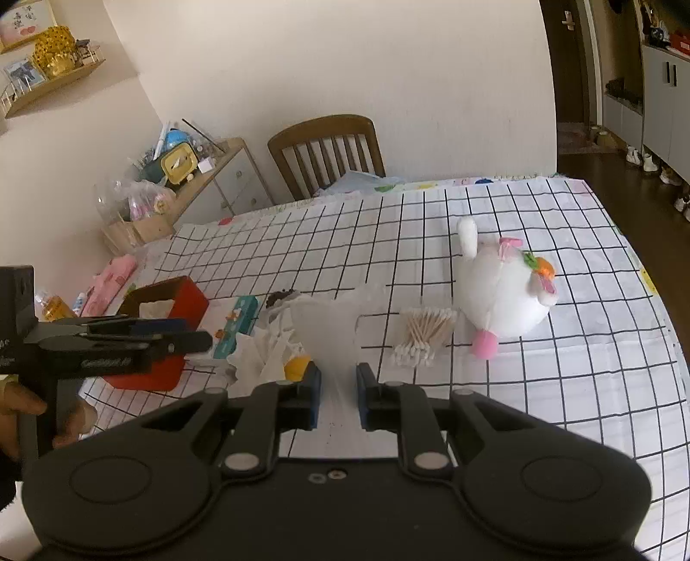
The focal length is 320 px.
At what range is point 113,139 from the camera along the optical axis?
36.10 inches

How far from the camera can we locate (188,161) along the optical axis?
3.508 ft

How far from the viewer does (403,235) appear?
47.7cm

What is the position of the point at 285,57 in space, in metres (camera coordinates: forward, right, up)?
(0.937, -0.195, 0.872)

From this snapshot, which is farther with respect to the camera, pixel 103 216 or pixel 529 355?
pixel 103 216

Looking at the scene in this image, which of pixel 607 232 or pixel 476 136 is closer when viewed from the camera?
pixel 607 232

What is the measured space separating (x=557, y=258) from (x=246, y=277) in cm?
48.1

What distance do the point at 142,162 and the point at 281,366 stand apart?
1189mm

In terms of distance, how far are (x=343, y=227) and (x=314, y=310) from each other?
415 mm

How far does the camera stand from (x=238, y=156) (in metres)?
1.178

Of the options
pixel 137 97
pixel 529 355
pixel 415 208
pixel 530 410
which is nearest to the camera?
pixel 530 410

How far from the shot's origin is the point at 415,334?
0.331 metres

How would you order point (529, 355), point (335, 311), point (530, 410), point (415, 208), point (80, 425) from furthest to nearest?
point (415, 208) > point (529, 355) > point (530, 410) > point (80, 425) > point (335, 311)

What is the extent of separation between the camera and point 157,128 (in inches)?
44.73

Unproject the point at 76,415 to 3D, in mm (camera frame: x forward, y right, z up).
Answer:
(185, -217, -100)

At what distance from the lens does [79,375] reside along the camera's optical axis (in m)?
0.152

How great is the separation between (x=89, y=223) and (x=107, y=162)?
0.840ft

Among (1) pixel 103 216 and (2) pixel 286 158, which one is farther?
(2) pixel 286 158

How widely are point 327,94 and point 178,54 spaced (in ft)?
2.202

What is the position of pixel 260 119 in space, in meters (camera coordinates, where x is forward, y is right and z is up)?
(1.141, -0.316, 0.709)

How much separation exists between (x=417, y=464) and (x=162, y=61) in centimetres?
154.5

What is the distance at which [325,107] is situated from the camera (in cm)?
107.7

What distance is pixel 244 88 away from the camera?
1041 millimetres
